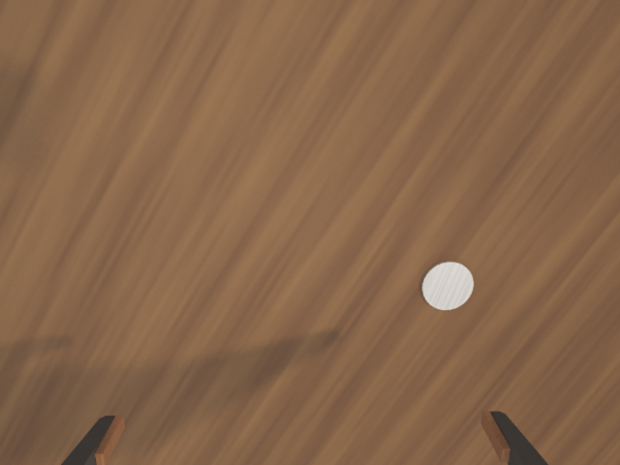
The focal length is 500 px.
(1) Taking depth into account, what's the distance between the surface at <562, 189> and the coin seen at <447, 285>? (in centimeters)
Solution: about 6.2 cm
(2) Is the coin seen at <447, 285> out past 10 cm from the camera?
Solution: yes
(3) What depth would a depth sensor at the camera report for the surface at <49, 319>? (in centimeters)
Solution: about 21.3 cm
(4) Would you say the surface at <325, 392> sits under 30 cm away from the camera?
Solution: yes
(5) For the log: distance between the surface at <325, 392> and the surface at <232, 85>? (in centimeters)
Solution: about 14.1 cm
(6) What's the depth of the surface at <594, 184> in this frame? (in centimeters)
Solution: about 21.0 cm
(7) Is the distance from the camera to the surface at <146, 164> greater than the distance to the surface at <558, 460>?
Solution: no
